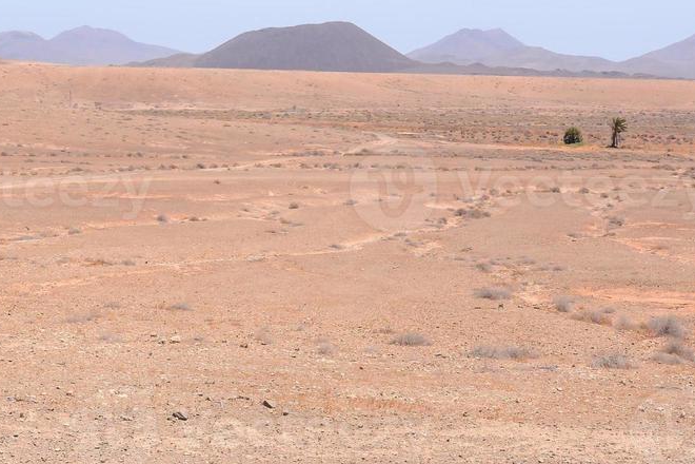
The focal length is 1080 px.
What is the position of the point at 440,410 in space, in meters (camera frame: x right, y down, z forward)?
(0.98, 1.94, 12.03)

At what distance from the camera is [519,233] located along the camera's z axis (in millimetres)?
33038

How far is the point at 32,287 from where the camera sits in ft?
69.2

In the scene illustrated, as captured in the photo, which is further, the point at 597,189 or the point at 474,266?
the point at 597,189

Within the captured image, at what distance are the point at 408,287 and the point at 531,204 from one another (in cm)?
1962

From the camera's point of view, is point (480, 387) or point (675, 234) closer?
point (480, 387)

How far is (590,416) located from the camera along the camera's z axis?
39.6 ft

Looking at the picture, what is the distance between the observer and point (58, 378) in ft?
40.6

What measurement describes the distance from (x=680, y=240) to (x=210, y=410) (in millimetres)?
23773

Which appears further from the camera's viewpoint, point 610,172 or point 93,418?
point 610,172

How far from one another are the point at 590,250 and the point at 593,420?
726 inches

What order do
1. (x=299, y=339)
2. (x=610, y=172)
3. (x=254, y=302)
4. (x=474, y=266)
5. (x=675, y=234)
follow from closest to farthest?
(x=299, y=339) < (x=254, y=302) < (x=474, y=266) < (x=675, y=234) < (x=610, y=172)

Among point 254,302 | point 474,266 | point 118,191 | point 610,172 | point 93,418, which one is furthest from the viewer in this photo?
point 610,172

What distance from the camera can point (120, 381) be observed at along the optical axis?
12.4m

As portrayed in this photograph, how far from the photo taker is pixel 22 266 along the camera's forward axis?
79.9 feet

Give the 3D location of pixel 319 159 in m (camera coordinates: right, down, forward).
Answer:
(-1.54, -3.83, 57.66)

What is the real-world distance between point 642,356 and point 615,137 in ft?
200

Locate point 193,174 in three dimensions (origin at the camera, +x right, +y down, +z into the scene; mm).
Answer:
(-6976, -2594, 48353)

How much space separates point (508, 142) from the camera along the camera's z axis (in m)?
74.2

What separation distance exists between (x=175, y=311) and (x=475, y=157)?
44.9m

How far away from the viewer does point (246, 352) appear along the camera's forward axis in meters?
14.7

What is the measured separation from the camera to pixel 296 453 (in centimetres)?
1010

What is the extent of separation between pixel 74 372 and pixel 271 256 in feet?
49.7
